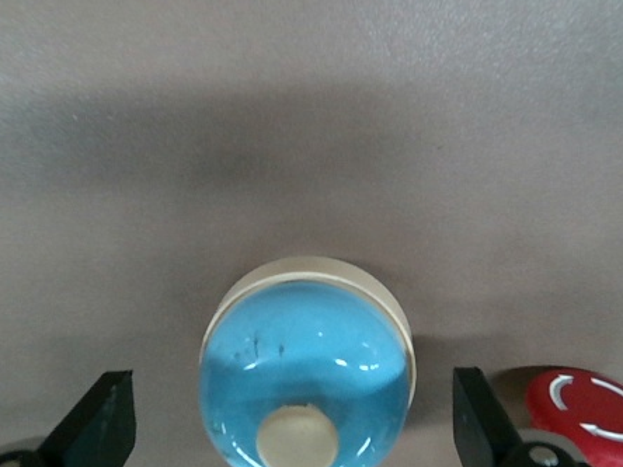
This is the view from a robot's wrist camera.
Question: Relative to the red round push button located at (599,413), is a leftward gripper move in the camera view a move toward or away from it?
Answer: away from

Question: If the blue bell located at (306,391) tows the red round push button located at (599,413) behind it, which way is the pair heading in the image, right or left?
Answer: left

